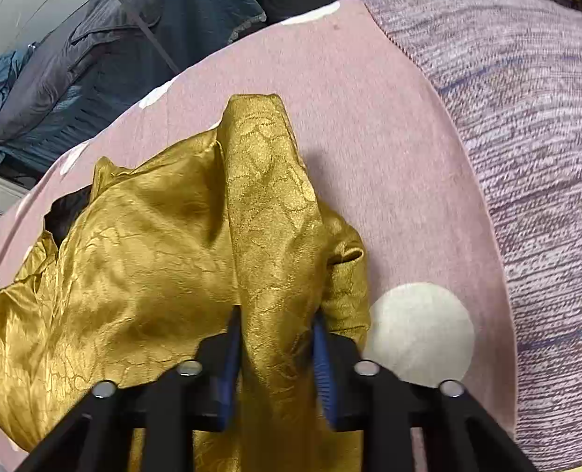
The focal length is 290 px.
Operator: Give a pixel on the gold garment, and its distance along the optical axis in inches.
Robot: <137, 274>, 5.3 inches
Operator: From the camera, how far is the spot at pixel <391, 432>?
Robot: 2.1 inches.
